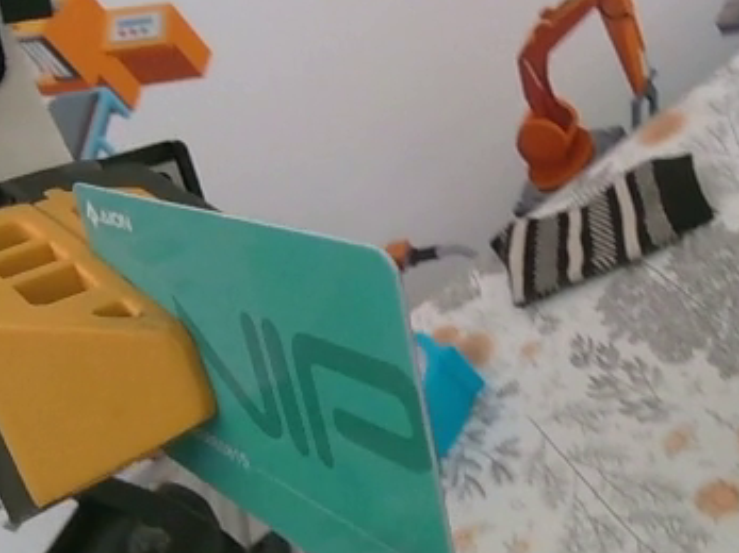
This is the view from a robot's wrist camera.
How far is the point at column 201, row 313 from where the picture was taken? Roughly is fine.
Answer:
122 mm
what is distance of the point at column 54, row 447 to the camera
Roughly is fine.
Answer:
136 mm
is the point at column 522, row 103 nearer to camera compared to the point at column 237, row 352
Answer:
no
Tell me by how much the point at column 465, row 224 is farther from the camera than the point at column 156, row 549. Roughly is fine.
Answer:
344 mm
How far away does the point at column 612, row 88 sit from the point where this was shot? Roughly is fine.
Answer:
737 mm
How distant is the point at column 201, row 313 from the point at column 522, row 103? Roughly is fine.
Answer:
642 mm
